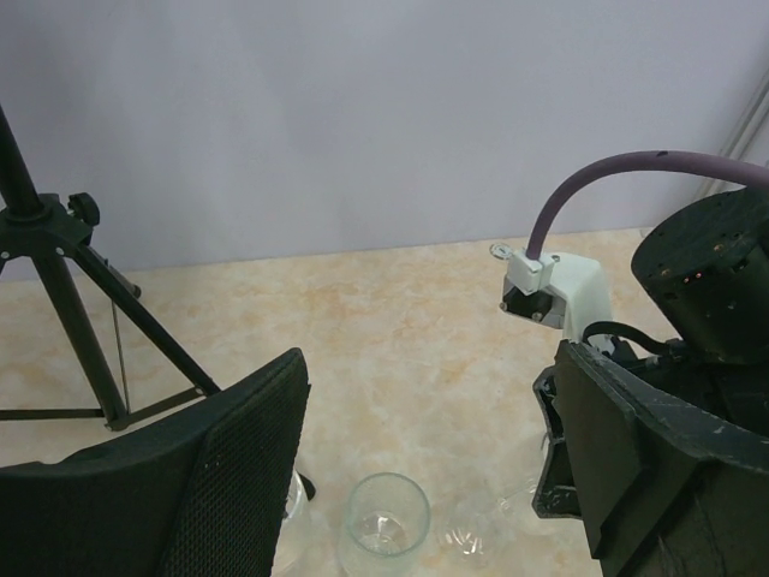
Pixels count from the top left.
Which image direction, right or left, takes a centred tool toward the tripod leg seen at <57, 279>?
left
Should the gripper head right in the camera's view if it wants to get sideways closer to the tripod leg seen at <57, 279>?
no
